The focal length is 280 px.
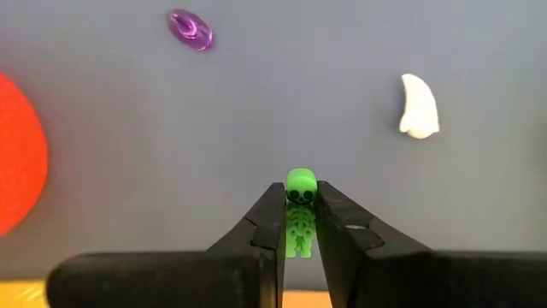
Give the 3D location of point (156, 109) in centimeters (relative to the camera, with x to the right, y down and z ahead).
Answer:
(-5.8, -2.3, 14.1)

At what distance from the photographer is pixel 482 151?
0.146 meters

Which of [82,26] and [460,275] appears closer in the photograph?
[460,275]

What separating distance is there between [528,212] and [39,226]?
0.268 meters

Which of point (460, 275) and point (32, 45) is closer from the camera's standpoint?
point (460, 275)

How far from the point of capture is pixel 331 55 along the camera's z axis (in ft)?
0.451

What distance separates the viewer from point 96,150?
0.473 ft

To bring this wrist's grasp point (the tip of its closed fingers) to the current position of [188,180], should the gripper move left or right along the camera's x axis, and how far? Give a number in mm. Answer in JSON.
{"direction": "left", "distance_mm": 55}

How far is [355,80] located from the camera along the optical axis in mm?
140

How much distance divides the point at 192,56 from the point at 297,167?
0.077 m

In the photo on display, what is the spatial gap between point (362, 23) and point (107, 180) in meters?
0.153

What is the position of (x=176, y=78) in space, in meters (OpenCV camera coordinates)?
(-0.048, -0.038, 0.139)

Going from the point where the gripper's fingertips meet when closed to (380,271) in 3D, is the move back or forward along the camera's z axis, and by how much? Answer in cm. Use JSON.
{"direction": "back", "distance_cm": 5.4}

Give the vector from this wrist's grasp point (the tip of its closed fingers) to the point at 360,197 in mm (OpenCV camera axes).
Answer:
(37, 5, 40)

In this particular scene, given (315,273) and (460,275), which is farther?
(315,273)

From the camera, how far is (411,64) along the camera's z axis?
0.454 feet

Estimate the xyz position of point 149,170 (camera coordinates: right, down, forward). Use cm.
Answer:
(-6.4, 0.9, 14.6)

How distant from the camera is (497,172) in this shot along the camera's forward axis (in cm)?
14.8

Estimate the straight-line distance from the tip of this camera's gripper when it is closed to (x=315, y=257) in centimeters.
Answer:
6.2

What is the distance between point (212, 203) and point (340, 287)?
0.088 m

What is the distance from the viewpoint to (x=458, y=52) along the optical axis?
5.42 inches

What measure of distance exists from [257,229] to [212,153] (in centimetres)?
8.3

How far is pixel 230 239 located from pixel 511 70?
0.163 meters

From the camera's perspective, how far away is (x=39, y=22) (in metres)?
0.134

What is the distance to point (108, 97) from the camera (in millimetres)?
140
